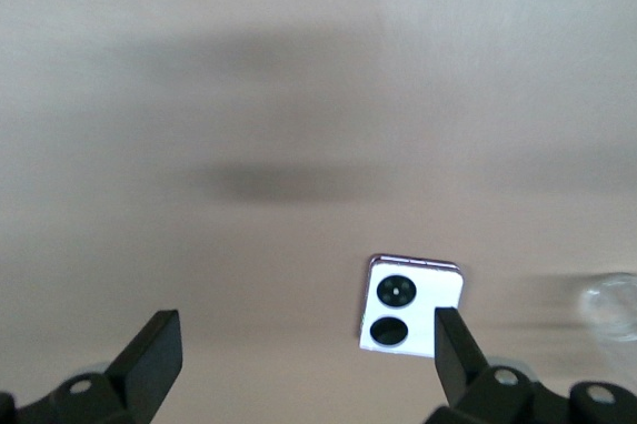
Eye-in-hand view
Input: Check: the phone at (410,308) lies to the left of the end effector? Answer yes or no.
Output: No
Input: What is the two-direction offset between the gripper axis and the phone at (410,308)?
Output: Right 7.6cm and down 9.0cm.
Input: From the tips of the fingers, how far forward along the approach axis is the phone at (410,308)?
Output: Roughly 19.2cm.
